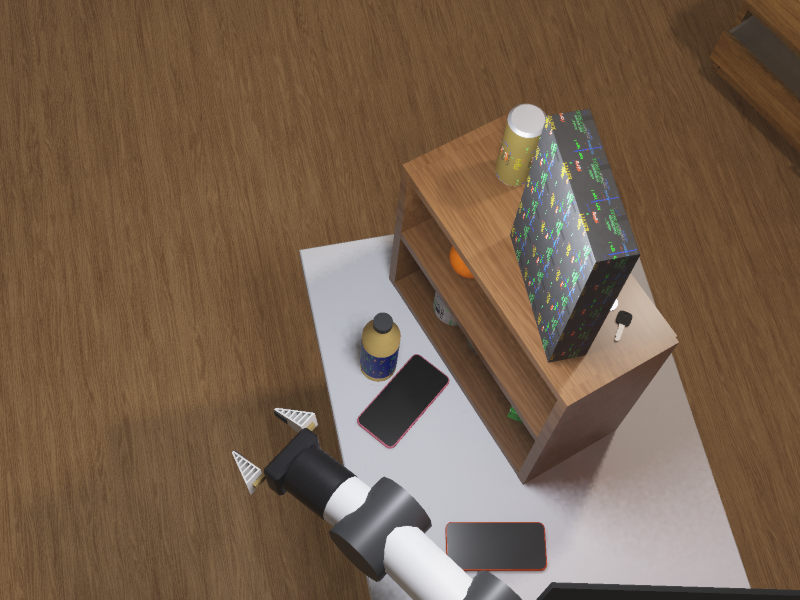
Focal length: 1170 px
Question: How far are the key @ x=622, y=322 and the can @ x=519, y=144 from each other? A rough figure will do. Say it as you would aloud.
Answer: Twenty-seven centimetres.

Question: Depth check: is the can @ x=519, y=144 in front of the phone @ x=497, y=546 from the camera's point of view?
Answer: Yes.

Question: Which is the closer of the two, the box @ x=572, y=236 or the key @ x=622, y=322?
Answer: The box.

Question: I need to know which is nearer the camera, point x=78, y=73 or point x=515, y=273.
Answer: Point x=515, y=273.

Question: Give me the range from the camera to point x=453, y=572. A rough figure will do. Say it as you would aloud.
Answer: One hundred forty-eight centimetres.

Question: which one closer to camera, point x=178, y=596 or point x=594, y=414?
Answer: Point x=594, y=414.

